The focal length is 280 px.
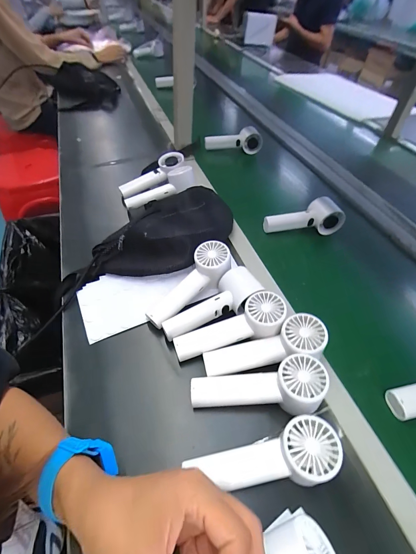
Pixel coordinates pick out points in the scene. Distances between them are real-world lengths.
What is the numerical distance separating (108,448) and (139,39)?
8.114 ft

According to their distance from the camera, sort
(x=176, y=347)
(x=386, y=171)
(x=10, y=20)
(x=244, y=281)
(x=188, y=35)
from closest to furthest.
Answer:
(x=176, y=347) < (x=244, y=281) < (x=188, y=35) < (x=386, y=171) < (x=10, y=20)

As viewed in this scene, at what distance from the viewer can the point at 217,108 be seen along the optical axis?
1263 millimetres

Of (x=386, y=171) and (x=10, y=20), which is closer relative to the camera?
(x=386, y=171)

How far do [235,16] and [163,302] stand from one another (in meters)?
2.574

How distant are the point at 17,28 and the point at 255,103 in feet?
3.083

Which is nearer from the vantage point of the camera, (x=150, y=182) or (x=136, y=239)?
(x=136, y=239)

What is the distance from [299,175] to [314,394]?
64.6cm

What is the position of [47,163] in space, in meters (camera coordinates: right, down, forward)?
(-0.742, -0.528, 1.296)

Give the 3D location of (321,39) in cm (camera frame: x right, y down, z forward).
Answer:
(69.9, -146.7, 172.9)

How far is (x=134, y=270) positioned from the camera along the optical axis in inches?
18.18

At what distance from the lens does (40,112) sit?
4.373ft

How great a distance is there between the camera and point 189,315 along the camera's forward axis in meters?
0.391

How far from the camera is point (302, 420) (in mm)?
281

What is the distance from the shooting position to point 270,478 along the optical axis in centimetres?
27.7

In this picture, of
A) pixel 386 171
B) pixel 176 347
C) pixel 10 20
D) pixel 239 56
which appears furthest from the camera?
pixel 239 56

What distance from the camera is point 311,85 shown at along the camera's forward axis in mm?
1374

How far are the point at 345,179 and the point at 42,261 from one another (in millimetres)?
840

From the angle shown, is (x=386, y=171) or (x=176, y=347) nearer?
(x=176, y=347)

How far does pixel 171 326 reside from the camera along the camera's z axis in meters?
0.383

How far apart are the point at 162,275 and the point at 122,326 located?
10.4 centimetres

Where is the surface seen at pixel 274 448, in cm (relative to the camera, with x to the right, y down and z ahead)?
(6.9, 17.8, 29.0)

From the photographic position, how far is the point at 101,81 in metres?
1.053
